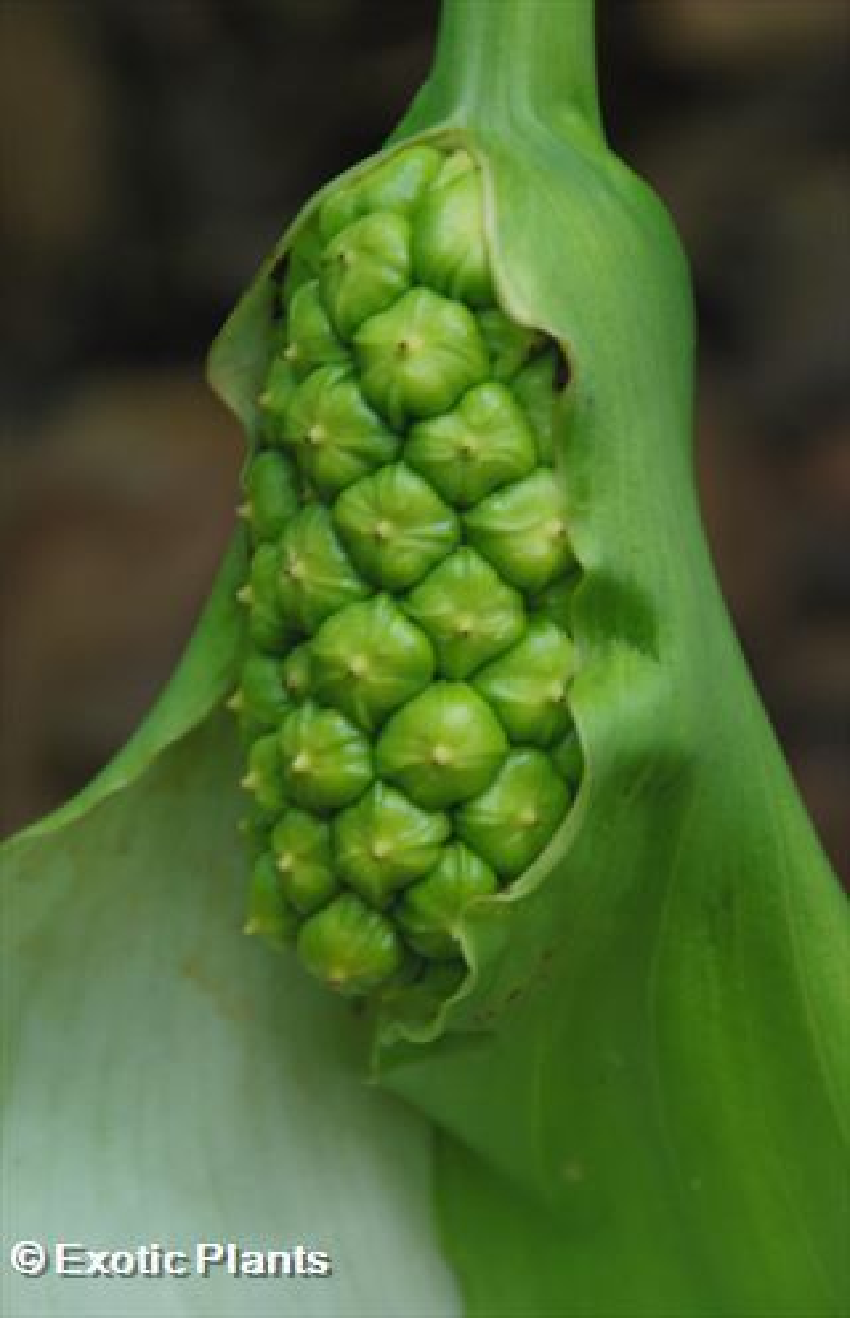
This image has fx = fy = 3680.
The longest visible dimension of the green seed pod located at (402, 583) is 64 mm.
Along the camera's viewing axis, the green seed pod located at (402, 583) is 274 mm out.
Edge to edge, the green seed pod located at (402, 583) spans 23 mm.
